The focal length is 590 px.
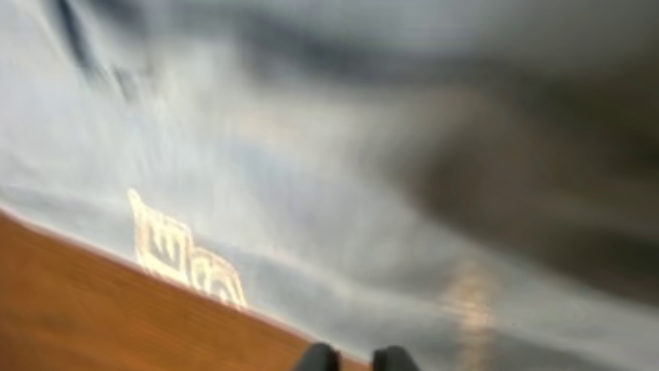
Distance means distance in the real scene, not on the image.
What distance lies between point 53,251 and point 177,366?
0.183 ft

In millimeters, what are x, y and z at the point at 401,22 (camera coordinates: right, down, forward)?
(12, -27, 97)

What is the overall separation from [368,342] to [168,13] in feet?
0.28

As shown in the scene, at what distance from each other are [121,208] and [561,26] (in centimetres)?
12.2

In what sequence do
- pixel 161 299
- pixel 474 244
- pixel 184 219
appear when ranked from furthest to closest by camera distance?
pixel 161 299, pixel 184 219, pixel 474 244

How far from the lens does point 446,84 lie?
0.10m

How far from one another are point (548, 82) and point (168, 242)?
10.8 centimetres

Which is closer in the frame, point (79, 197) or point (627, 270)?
point (627, 270)

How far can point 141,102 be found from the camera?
13.7 cm

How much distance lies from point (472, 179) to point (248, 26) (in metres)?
0.05

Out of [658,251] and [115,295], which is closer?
[658,251]

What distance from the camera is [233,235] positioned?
146 millimetres

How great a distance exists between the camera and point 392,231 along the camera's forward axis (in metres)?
0.12

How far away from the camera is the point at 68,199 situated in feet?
0.56

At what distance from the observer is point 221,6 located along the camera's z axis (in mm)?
113

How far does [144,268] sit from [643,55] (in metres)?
0.14

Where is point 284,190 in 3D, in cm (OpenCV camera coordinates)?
(-1.0, 0.1, 13.0)

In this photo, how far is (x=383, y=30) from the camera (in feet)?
0.33

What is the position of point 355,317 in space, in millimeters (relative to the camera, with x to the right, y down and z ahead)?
(6, 31, 139)

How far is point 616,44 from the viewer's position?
82 millimetres

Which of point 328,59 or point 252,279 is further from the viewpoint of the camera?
point 252,279

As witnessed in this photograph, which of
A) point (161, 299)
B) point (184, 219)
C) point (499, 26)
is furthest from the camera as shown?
point (161, 299)

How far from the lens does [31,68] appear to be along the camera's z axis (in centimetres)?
15.1
